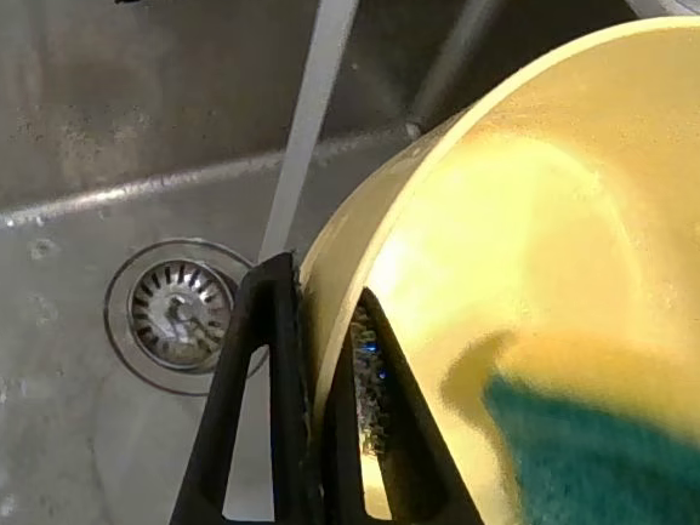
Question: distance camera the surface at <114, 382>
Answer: About 0.454 m.

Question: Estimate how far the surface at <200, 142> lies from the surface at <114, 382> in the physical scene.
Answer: About 0.165 m.

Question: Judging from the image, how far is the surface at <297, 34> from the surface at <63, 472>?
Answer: About 0.283 m.

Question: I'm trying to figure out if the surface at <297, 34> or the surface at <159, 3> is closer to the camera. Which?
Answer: The surface at <159, 3>.

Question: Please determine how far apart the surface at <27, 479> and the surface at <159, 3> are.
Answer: About 0.267 m.

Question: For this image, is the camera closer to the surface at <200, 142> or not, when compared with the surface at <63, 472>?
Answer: Nope.

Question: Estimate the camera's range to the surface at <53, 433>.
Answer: About 0.429 m.

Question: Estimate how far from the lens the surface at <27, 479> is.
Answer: About 0.413 m.

